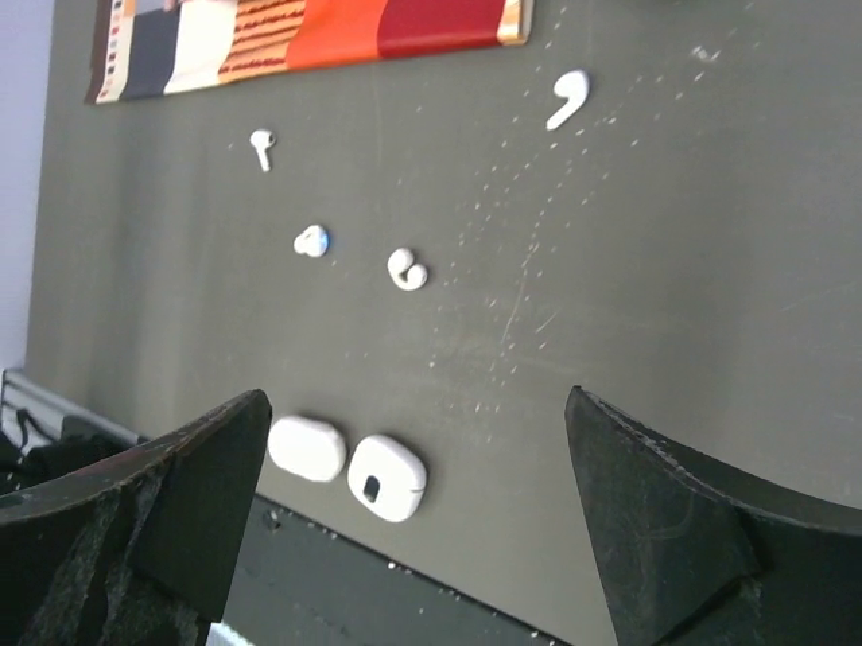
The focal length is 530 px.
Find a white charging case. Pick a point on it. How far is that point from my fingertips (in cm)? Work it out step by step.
Where the fingertips would meet: pixel (417, 399), depth ≈ 14.9 cm
White charging case: pixel (387, 477), depth ≈ 32.8 cm
Forward = object depth - fingertip depth = 32.8 - 14.9 = 17.9 cm
Right of the fingertips ≈ -2.3 cm
Down from the fingertips ≈ 7.3 cm
Distance = sqrt(forward^2 + right^2 + down^2) = sqrt(17.9^2 + (-2.3)^2 + 7.3^2) = 19.5 cm
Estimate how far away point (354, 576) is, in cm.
36.7
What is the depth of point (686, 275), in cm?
25.7
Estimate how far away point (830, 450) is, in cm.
22.4
